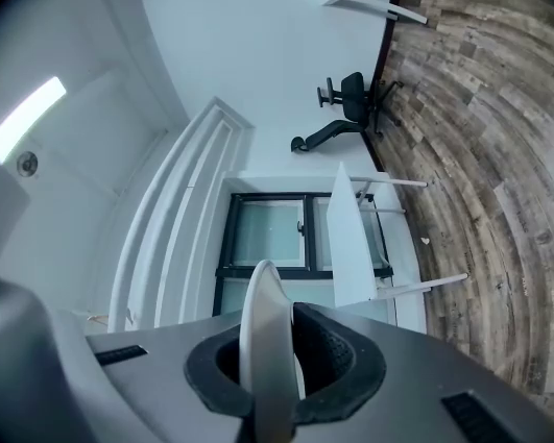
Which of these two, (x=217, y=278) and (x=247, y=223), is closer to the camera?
(x=217, y=278)

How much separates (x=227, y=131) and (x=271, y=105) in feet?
2.371

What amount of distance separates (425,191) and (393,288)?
893 millimetres

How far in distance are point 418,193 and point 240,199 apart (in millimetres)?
1749

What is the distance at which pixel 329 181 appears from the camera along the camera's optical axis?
59.73 inches

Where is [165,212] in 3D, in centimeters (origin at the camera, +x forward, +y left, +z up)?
(106.8, 84.3, 7.7)

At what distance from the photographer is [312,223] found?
1557 mm

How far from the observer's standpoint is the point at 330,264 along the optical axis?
4.655 feet

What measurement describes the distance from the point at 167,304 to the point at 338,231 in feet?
4.480

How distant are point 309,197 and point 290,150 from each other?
0.589 metres

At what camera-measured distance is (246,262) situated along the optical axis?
4.950 feet

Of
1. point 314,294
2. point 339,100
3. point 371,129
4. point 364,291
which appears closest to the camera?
point 364,291

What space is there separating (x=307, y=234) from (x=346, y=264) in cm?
72.3

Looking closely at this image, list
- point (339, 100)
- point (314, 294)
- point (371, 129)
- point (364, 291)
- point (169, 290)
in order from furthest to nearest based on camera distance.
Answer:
point (371, 129) > point (339, 100) > point (314, 294) > point (169, 290) > point (364, 291)

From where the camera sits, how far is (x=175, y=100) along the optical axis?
1646 mm

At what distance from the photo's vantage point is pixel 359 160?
62.62 inches

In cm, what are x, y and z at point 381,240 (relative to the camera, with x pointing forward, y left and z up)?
(143.9, -108.8, -18.9)

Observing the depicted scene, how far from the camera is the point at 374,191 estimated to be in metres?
1.598

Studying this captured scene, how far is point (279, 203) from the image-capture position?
176.5 cm

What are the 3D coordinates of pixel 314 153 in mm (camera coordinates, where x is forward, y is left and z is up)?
(1675, -415, 769)

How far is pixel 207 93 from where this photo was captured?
1574mm

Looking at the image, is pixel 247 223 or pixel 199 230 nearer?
pixel 199 230

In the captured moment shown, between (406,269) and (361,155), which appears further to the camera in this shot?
(361,155)
